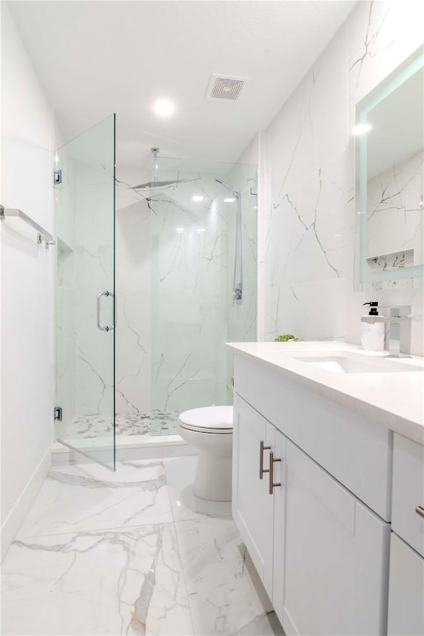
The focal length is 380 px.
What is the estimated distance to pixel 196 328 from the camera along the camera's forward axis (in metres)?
2.93

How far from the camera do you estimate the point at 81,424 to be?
8.00ft

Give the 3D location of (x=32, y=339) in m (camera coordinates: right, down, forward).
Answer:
(-0.97, 0.12, 2.04)

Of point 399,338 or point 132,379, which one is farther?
point 132,379

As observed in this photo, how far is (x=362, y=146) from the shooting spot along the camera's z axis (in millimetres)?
1543

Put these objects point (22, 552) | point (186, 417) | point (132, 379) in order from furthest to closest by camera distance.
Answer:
point (132, 379), point (186, 417), point (22, 552)

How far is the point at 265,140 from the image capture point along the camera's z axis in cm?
277

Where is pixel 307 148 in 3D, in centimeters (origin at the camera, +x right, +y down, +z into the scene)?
(52, -93, 208)

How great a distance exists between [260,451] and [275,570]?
318mm

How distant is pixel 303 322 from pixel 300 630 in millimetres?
1442

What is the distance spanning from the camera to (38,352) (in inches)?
84.7

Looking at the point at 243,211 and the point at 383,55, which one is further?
the point at 243,211

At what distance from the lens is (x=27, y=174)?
6.37ft

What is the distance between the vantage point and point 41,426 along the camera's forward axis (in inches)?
87.7

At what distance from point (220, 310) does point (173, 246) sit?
61 cm

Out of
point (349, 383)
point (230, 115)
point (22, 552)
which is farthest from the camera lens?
point (230, 115)

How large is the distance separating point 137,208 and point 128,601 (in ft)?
9.87

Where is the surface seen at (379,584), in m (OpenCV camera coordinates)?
(0.26, 0.42, 0.60)

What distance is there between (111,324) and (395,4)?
6.36ft

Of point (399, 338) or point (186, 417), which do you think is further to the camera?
point (186, 417)

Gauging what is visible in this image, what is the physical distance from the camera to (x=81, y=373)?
2.45 m

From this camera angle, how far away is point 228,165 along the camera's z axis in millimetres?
2844

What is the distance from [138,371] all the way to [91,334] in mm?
1251
